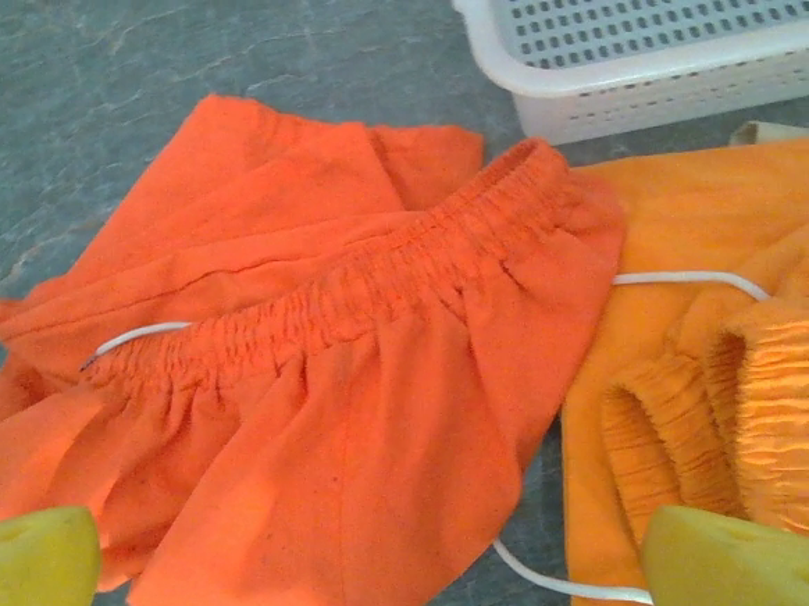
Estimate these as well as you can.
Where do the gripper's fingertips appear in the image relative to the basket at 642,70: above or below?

below

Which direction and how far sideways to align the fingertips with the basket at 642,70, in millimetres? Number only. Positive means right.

119

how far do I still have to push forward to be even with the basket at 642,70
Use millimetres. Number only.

192

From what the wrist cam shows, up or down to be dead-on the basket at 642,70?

up

